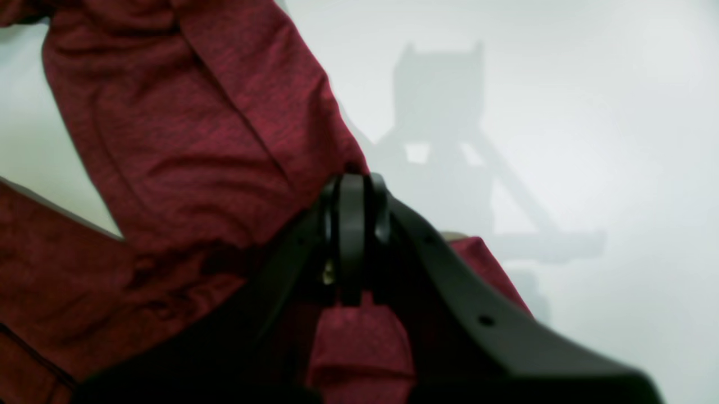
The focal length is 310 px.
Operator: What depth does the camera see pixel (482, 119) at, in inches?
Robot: Roughly 5.3 in.
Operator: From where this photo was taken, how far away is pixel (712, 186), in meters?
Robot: I'd estimate 0.140 m.
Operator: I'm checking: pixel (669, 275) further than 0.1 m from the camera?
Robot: yes
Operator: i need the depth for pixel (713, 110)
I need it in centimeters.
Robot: Pixel (713, 110) sits about 13.7 cm away.
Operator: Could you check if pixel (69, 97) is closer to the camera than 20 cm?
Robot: yes
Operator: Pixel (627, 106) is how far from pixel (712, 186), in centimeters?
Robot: My estimate is 5.7 cm.
